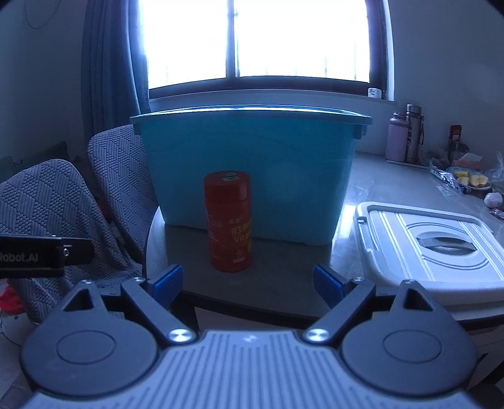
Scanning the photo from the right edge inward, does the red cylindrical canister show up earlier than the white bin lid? no
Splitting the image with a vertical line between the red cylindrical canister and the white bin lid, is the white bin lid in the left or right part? right
